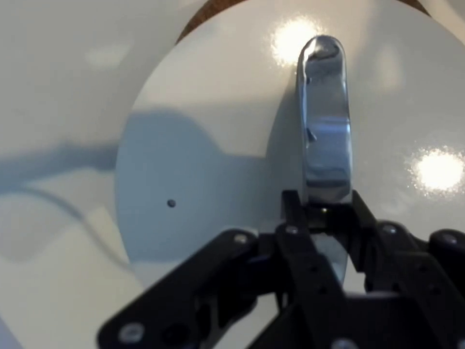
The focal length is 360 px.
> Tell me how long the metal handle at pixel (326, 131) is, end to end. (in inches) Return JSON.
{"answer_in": 3.0}
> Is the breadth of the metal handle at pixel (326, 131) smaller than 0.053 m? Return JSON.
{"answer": true}
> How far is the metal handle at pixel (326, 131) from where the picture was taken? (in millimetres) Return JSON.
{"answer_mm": 157}
